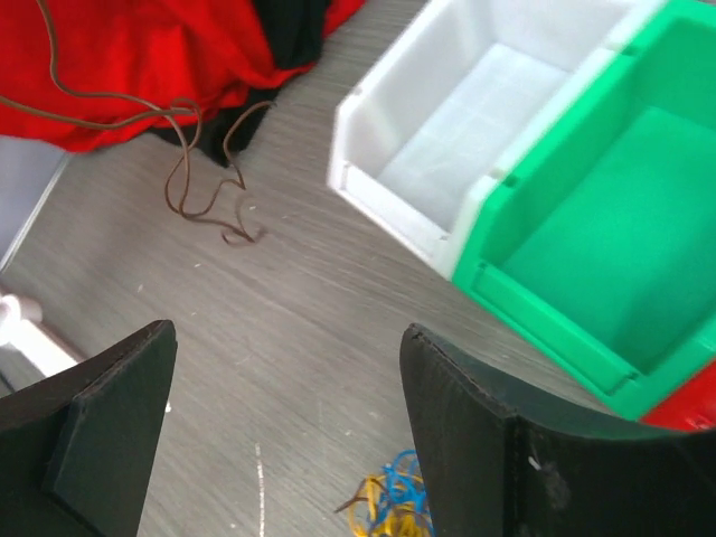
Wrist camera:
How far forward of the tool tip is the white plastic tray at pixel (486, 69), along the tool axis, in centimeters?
Around 27.3 cm forward.
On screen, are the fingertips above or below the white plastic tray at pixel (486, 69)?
In the 2D image, the fingertips are below the white plastic tray at pixel (486, 69).
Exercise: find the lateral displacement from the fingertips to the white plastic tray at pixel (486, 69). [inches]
Probably 5.9 in right.
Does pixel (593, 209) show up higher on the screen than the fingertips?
Yes.
